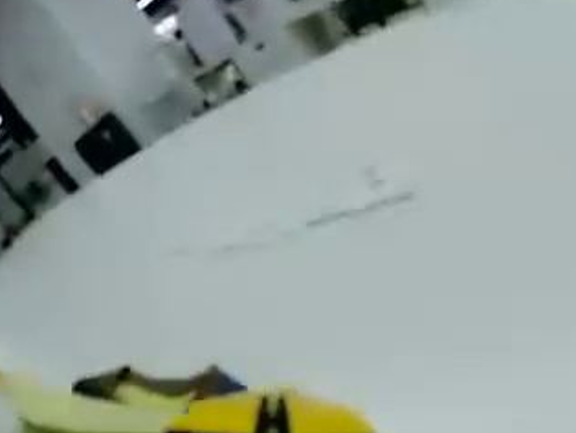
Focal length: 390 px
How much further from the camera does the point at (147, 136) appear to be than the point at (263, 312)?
The point at (147, 136) is farther by 2.37 m.

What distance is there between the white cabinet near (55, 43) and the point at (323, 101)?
Approximately 2.61 m.

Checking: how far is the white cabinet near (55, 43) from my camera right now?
2.23 m from the camera.

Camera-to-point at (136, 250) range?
Estimated at 0.55 m.

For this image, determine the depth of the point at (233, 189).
0.53 m or so.

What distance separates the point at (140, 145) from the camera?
I'd estimate 2.64 m.

